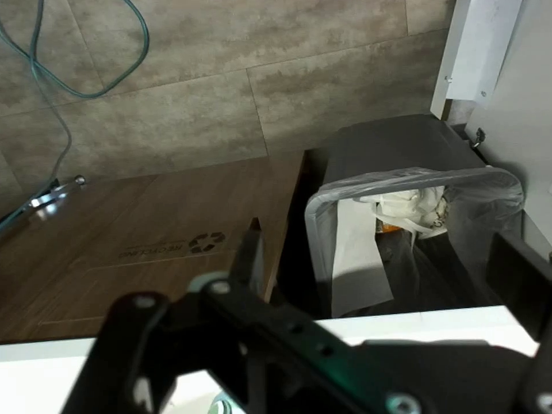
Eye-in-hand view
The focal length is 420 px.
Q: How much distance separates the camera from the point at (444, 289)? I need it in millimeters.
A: ~941 millimeters
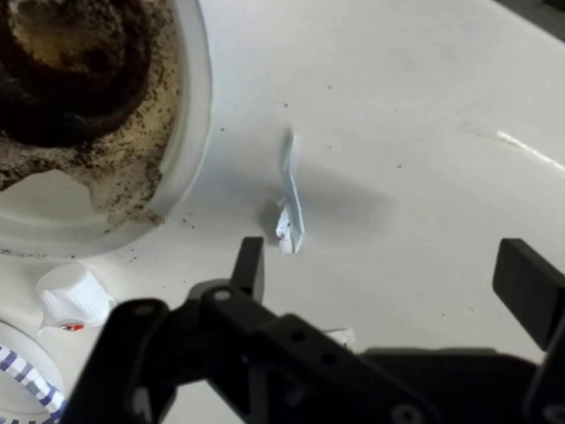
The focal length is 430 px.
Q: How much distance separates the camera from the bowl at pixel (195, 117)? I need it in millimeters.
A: ~135 millimeters
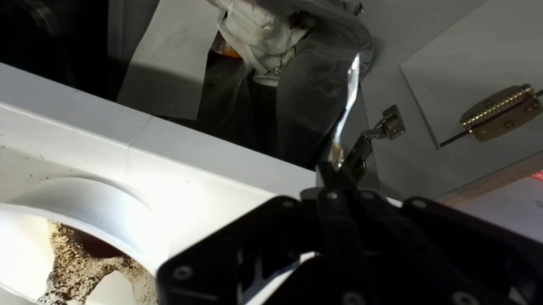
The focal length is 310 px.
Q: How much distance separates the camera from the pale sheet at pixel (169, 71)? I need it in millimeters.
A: ~626 millimeters
